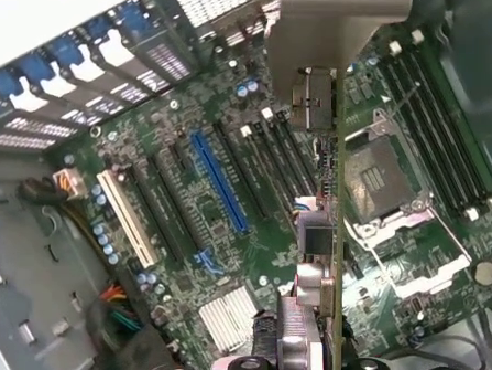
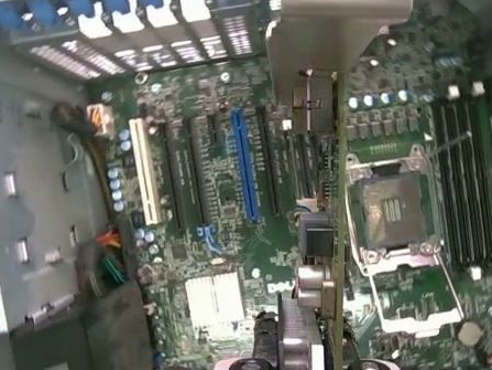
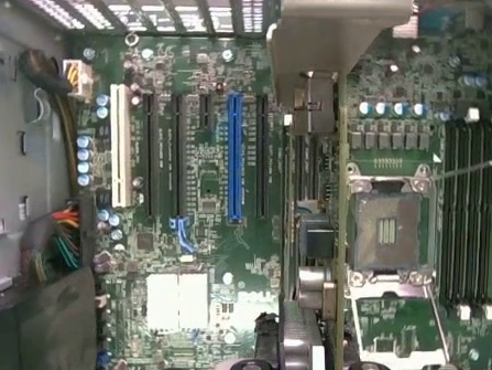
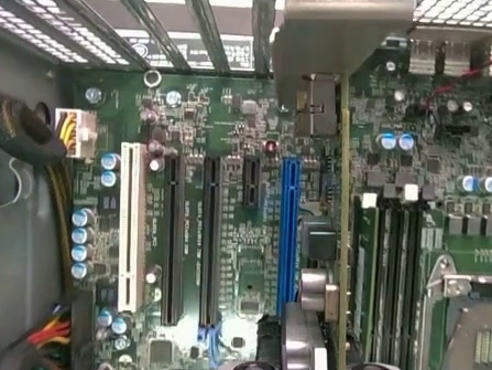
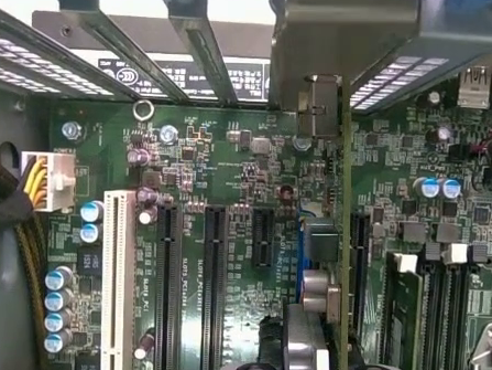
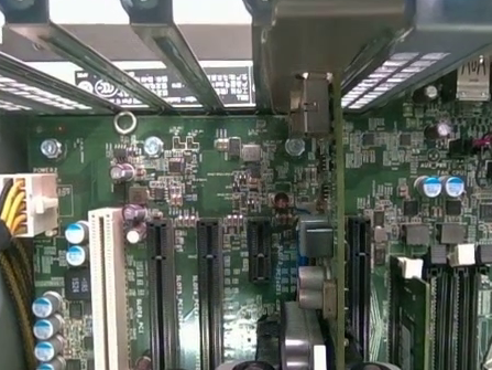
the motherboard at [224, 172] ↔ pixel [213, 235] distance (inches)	1.0
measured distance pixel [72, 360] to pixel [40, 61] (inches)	5.3
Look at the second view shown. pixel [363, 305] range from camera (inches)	14.0
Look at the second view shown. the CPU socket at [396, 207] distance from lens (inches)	13.9
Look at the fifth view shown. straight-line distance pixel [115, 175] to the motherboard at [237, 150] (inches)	2.1
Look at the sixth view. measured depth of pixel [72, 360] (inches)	7.3
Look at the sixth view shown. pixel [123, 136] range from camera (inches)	7.2
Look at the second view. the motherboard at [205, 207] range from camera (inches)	14.2
